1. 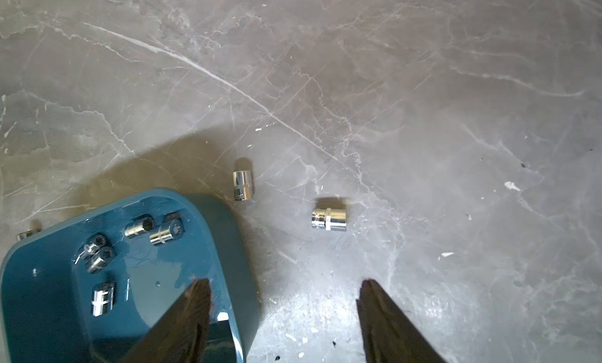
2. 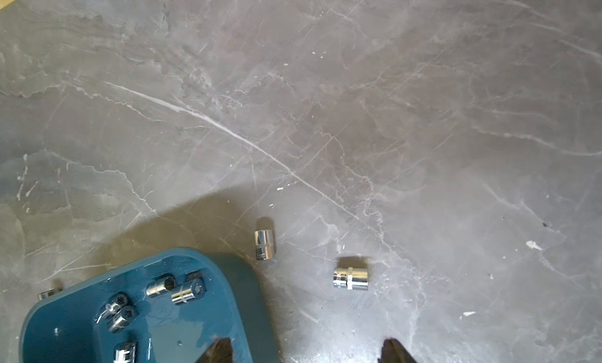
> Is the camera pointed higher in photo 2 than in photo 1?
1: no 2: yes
2
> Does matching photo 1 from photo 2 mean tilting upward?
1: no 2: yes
1
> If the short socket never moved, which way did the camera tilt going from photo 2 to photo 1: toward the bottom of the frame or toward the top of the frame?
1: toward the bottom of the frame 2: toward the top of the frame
1
